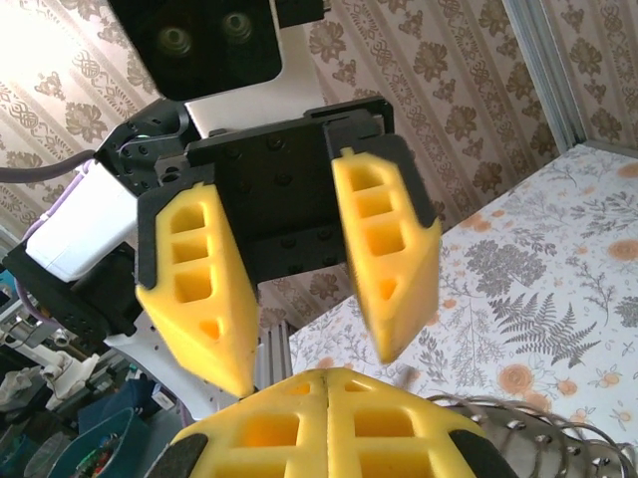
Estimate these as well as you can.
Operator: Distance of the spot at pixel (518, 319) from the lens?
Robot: It's 54.3 cm away.
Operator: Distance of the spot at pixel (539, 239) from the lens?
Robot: It's 63.1 cm away.
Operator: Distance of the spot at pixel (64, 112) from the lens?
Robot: It's 66.2 cm away.
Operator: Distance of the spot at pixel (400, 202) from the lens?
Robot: It's 11.7 cm away.
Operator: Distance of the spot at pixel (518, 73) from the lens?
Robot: It's 74.6 cm away.
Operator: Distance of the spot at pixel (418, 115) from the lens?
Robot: It's 75.4 cm away.
